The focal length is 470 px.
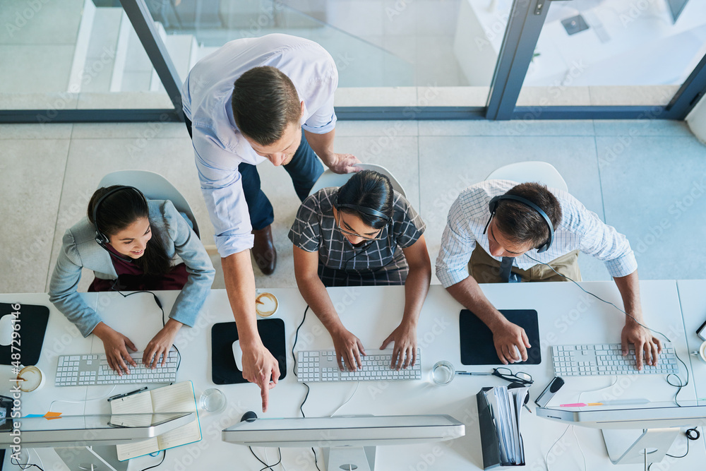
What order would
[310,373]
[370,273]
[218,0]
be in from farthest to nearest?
[218,0] > [370,273] > [310,373]

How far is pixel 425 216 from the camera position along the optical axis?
8.84 feet

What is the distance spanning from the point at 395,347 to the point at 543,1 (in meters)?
1.69

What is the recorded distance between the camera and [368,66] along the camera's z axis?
9.30 ft

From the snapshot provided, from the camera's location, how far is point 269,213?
2432 millimetres

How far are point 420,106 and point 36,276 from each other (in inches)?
94.8

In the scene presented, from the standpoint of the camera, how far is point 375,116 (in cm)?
290

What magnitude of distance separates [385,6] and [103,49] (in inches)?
64.7

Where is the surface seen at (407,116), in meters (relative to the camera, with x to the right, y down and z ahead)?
(0.33, -0.73, 2.91)

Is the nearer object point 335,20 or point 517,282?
point 517,282

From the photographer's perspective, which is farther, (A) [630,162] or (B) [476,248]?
(A) [630,162]

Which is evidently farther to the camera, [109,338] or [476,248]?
[476,248]

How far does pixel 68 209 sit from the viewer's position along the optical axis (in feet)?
9.00

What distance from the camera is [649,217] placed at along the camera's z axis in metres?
2.67

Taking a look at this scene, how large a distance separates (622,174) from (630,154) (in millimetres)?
155

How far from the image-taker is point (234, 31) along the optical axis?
104 inches

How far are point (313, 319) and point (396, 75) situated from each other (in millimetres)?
1752

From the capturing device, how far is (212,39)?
2.60 meters

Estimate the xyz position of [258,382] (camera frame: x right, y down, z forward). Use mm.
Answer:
(-308, 476, 1527)

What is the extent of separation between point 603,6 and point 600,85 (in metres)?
0.74

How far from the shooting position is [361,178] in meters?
1.54

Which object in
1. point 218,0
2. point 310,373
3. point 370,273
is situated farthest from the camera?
point 218,0

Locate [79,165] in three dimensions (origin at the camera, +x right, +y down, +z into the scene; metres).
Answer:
(-1.65, -0.42, 2.85)
